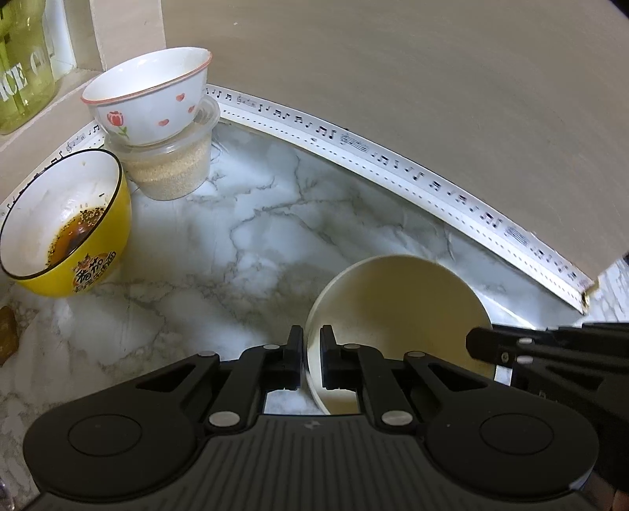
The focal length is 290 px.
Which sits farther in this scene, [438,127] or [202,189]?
[202,189]

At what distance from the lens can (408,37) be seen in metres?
0.136

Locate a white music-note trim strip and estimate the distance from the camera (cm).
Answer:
[393,157], 21.4 cm

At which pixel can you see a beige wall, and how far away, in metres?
(393, 79), 0.165 metres

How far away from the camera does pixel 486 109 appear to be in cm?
14.3

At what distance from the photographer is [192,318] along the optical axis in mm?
203

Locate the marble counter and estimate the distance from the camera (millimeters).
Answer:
(244,244), 241 millimeters

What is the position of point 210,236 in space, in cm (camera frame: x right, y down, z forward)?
(-8.6, -2.2, 24.2)

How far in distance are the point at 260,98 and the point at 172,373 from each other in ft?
0.790

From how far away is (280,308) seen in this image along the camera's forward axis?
214 millimetres

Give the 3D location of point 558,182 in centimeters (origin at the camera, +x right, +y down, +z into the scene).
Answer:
(16.8, -5.4, 14.2)

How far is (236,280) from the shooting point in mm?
223

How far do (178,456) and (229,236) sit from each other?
21.3 cm

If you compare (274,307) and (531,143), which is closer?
(531,143)

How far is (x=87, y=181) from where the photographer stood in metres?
0.209

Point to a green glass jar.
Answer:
(20, 67)

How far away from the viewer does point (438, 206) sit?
8.20 inches

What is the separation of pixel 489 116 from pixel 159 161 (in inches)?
9.83

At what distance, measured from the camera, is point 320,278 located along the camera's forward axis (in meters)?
0.231

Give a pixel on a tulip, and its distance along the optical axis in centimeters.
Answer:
[153, 94], 15.4 centimeters

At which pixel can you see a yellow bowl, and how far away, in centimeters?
[67, 228], 20.8 centimeters

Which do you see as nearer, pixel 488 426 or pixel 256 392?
pixel 488 426

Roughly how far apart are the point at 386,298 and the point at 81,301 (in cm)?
24.7
